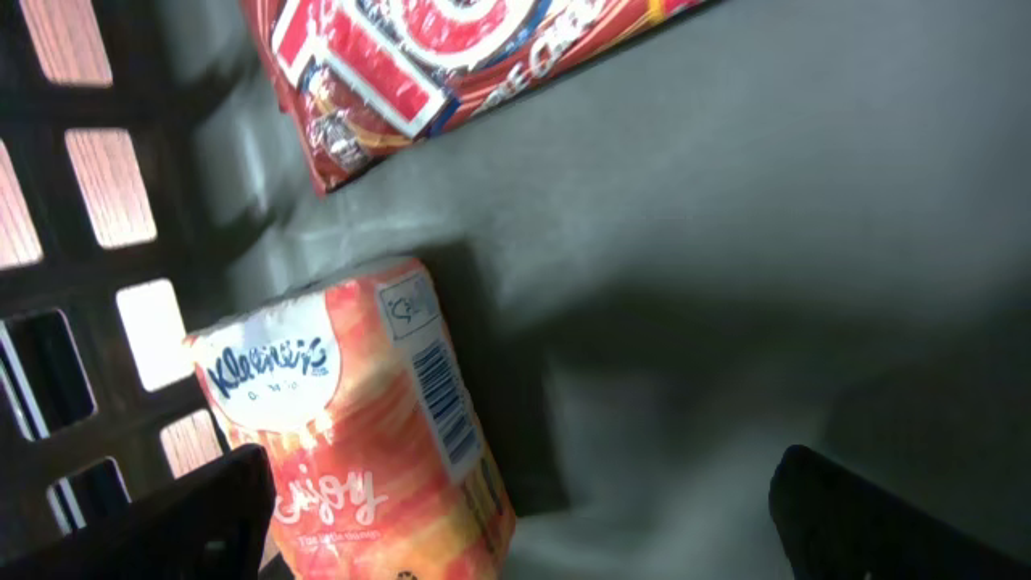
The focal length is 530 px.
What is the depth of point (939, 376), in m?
0.094
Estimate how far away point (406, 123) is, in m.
0.106
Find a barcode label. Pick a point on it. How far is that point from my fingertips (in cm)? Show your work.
Where the fingertips would meet: at (513, 476), depth ≈ 9.5 cm
Barcode label: at (442, 389), depth ≈ 11.3 cm
Ahead = object depth - fingertip depth = 11.3 - 9.5 = 1.8 cm
Right of the fingertips ≈ -1.6 cm
Down from the fingertips ≈ -1.3 cm
Straight-line distance = sqrt(ahead^2 + right^2 + down^2) = sqrt(1.8^2 + (-1.6)^2 + (-1.3)^2) = 2.7 cm
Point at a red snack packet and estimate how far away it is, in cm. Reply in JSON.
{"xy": [389, 66], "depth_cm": 10.0}
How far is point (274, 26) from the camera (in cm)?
10.3
